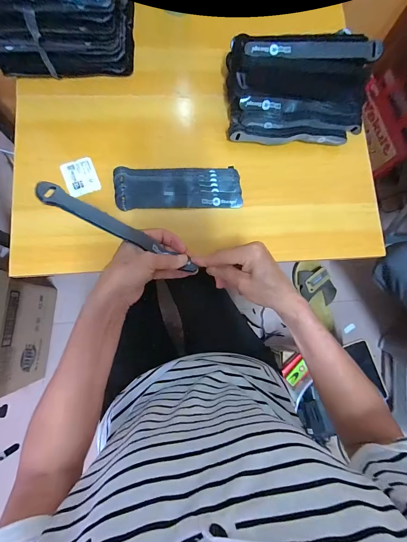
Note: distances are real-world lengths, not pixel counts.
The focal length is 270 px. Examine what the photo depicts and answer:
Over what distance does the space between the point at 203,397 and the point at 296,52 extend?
1.651 ft

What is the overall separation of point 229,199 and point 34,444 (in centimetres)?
40.1

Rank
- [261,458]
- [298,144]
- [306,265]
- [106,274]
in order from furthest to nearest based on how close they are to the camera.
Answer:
1. [306,265]
2. [298,144]
3. [106,274]
4. [261,458]

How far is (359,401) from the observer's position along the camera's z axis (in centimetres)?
31.2

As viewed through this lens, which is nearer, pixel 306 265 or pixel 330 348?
pixel 330 348

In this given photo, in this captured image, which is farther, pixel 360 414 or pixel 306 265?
pixel 306 265

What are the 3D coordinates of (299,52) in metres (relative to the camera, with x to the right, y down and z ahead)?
(0.141, -0.321, 0.394)

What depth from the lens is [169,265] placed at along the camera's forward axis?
1.076 ft

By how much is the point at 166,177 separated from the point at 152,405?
336mm

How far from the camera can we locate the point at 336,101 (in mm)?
425

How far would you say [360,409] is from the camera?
0.310 m

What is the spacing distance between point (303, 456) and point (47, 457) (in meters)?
0.235

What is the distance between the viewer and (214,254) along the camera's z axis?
0.326 metres

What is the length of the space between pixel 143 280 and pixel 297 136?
1.182 feet

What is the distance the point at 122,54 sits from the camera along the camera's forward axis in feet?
1.380

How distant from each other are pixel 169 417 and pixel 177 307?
0.278m

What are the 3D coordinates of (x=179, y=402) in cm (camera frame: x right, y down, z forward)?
(-3.0, 16.4, 33.5)

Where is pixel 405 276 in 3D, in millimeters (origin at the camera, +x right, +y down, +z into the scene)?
(538, 15, 714)

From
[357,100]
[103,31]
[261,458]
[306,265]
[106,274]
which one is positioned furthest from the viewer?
[306,265]

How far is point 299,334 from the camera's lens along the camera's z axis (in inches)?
12.68

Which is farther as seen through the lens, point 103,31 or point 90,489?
point 103,31

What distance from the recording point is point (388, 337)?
89.7cm

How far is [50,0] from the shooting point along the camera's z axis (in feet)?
1.122
